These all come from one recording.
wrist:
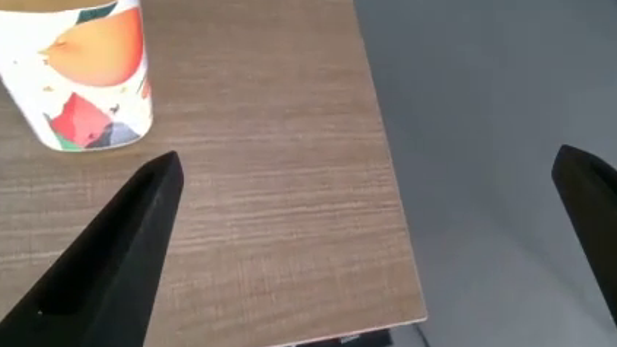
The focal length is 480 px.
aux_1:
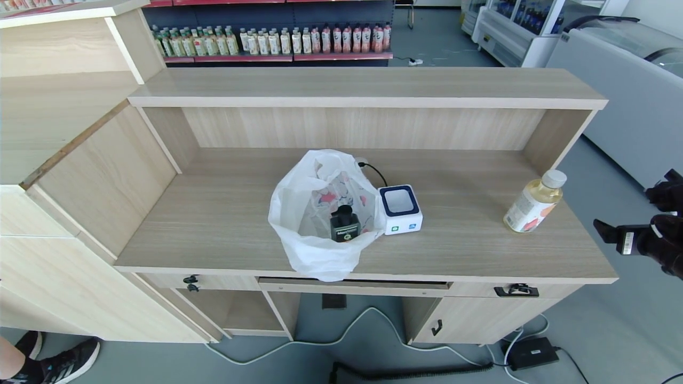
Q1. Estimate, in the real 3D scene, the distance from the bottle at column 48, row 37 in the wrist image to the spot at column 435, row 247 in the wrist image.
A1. 108.3 cm

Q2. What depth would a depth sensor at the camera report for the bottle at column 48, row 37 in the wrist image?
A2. 17.1 cm

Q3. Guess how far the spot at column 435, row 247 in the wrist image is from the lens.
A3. 115.0 cm

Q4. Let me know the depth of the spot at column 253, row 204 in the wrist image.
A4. 28.4 cm

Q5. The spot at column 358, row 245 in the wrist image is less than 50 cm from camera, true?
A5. Yes

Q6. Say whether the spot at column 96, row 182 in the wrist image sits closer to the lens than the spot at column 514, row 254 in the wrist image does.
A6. Yes

